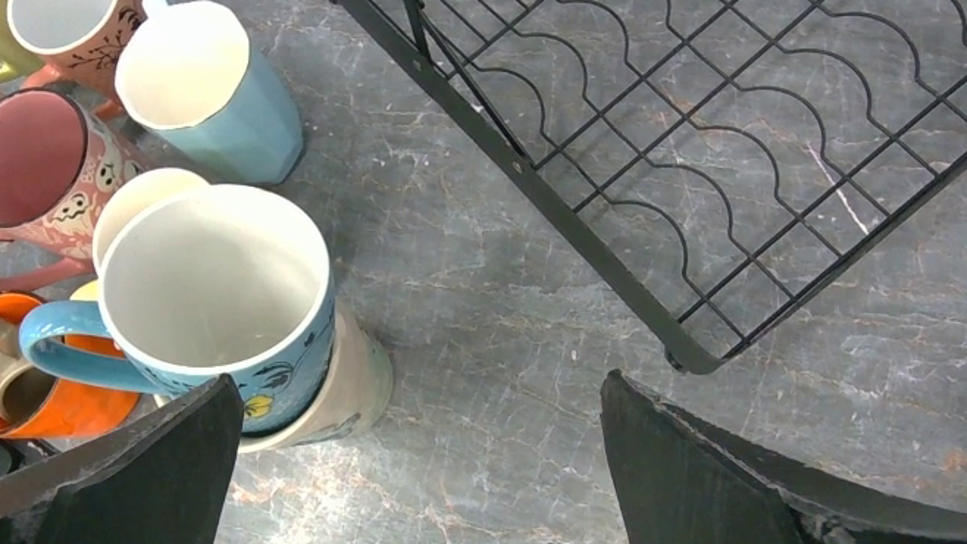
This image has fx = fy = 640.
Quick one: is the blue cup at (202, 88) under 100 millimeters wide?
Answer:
yes
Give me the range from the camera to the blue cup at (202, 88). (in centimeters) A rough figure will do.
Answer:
36 centimeters
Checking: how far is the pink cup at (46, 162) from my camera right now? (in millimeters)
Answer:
358 millimeters
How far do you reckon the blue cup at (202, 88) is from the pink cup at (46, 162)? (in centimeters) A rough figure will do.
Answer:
10 centimeters
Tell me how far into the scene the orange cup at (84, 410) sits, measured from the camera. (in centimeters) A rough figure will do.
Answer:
40 centimeters
